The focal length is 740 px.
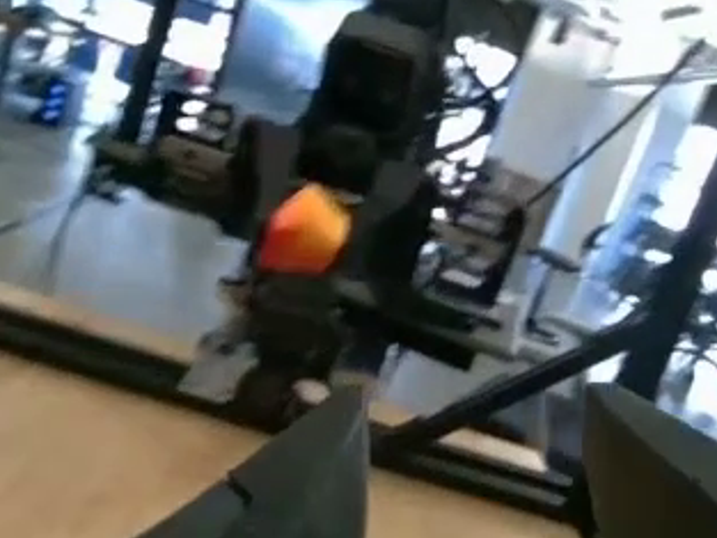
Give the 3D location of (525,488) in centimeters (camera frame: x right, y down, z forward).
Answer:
(18.2, 24.0, 79.4)

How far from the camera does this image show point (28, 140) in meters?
5.80

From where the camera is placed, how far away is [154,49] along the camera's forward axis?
1.26 metres

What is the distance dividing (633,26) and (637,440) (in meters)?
5.81

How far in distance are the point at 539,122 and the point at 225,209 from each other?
5.39m

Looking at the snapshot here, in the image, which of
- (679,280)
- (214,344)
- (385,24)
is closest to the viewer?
(385,24)

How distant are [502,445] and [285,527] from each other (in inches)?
35.04

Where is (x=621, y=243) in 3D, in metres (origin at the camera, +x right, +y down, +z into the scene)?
(1.896, -0.179, 5.227)

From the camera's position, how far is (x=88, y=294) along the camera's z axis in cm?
331.9

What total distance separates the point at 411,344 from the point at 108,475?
0.62 m

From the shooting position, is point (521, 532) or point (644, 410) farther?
point (521, 532)

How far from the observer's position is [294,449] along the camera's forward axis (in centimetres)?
8.2

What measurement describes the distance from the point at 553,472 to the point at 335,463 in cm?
83.9

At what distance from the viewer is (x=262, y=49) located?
3.804ft

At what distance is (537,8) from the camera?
534.4 cm

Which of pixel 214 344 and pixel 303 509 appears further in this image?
pixel 214 344

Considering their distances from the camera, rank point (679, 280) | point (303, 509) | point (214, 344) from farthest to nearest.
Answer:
point (214, 344), point (679, 280), point (303, 509)

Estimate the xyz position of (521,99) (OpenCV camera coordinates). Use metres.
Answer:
(1.211, -1.255, 5.459)

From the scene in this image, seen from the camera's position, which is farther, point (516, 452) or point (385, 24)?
point (516, 452)

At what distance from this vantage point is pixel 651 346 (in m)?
0.73

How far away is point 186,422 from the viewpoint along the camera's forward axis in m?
0.72

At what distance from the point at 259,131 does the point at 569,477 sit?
65.0 cm

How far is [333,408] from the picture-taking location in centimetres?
9.6
